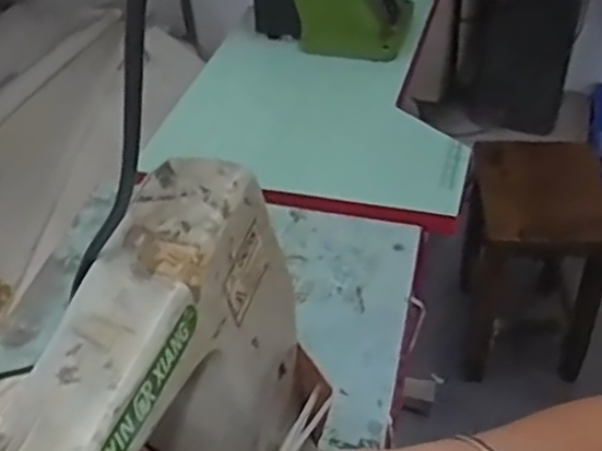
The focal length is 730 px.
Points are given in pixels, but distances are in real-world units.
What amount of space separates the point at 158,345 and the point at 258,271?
12.7 centimetres

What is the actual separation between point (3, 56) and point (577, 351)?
1706 mm

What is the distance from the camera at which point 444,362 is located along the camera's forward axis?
1.56 metres

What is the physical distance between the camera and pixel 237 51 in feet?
4.09

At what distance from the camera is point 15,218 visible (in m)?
1.69

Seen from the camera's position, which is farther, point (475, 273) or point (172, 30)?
point (172, 30)

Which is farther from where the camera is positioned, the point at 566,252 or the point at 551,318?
the point at 551,318

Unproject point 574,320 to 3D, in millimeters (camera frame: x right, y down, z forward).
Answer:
(545, 190, 1452)

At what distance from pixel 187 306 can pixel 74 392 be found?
7.8 cm

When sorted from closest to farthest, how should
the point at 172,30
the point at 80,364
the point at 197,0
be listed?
the point at 80,364 → the point at 197,0 → the point at 172,30

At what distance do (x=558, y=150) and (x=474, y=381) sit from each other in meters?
0.53

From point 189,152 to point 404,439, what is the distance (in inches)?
29.23

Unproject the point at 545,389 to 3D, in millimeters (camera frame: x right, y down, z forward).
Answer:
(525, 351, 1563)

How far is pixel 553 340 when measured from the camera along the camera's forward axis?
58.53 inches

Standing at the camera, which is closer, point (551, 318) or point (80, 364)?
point (80, 364)

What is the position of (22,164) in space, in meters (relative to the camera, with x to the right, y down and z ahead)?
(-0.668, -0.147, 1.757)

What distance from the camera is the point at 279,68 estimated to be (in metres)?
1.23

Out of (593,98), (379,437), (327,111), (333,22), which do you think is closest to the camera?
(379,437)

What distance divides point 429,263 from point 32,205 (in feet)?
3.08

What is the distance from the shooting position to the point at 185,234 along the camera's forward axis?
436 millimetres

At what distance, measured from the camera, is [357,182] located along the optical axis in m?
1.25

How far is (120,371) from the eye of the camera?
0.37 metres

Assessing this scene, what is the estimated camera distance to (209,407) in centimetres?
51.2
